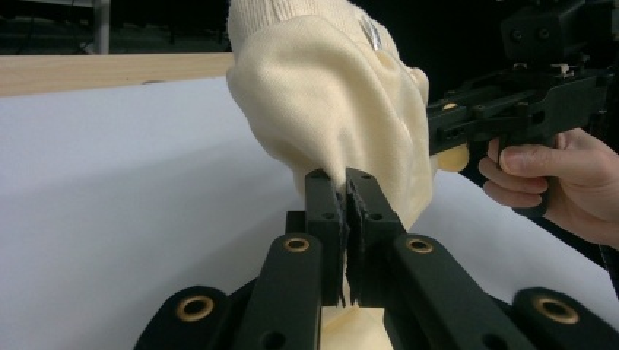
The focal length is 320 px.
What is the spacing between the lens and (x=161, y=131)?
264 mm

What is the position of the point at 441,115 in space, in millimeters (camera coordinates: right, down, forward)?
(81, -36, 193)

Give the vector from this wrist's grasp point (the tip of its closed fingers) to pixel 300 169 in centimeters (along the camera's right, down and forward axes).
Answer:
(-1.3, -0.9, 0.5)

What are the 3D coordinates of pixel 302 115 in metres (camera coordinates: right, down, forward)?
(-0.002, -0.018, 0.097)

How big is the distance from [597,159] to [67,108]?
1.245 ft

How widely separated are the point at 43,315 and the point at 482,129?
250 mm

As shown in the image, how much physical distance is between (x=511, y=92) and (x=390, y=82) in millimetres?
147

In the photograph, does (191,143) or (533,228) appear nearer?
(191,143)

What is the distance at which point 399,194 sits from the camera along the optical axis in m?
0.133

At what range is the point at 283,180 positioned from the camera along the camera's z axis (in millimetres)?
281

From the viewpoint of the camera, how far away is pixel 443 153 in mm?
217

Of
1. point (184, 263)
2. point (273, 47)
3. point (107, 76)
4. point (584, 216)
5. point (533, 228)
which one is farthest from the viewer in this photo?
point (533, 228)

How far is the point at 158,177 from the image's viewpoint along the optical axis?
0.226m

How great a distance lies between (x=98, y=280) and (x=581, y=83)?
29.2 cm

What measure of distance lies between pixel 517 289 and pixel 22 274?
367 millimetres

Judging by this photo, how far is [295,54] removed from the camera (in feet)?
0.312

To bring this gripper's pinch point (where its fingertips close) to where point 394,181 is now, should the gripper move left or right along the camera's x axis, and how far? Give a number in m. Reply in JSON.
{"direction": "right", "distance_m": 0.025}

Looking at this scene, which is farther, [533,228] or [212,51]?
[212,51]

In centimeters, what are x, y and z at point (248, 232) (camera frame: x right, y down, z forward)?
(-4.2, 4.0, 22.1)

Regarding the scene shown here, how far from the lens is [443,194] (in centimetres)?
38.1

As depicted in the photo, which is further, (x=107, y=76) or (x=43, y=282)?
(x=107, y=76)

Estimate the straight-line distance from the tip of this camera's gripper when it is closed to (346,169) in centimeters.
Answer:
1.0

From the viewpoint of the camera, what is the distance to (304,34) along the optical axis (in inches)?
3.69

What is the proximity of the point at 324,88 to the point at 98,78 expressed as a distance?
32.2 centimetres

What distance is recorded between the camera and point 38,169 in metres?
0.192

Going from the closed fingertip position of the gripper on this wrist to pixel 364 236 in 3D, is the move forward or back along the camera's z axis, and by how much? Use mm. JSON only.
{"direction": "back", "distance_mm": 36}

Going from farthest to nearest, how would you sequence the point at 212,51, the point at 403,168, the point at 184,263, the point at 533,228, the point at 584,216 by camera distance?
the point at 212,51 > the point at 533,228 > the point at 584,216 > the point at 184,263 > the point at 403,168
